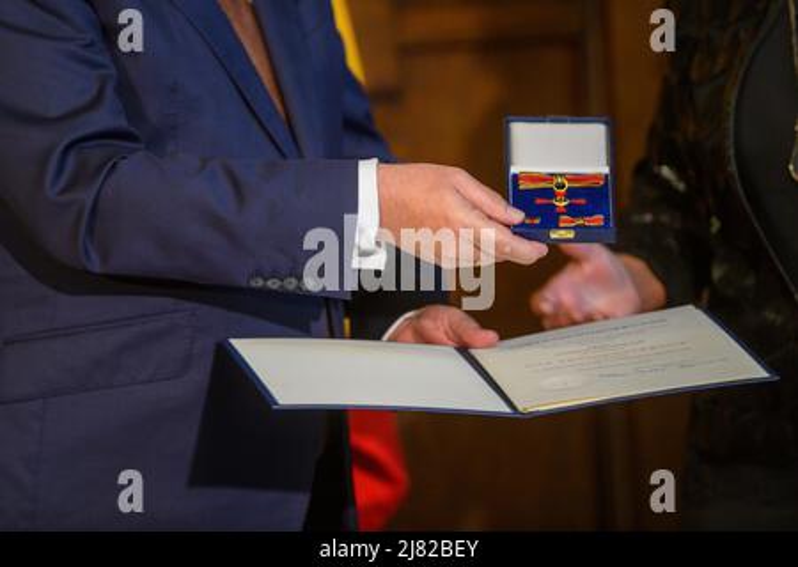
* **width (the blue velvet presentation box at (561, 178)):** 9 centimetres.
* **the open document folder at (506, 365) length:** 43 centimetres.
